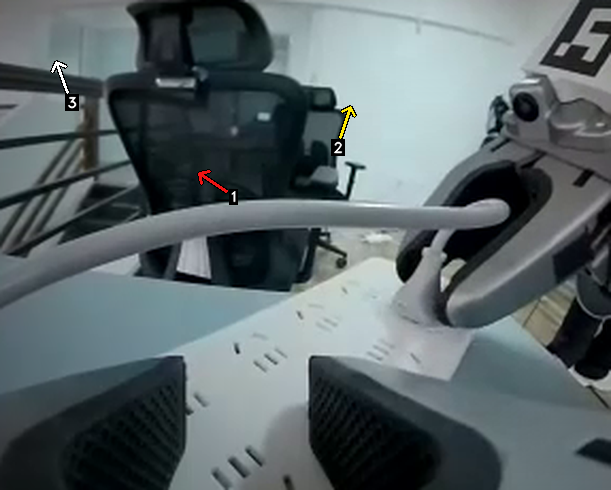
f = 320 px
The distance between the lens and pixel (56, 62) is 3.6 m.
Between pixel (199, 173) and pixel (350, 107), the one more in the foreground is pixel (199, 173).
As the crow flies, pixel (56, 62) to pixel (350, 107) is 4.6 m.
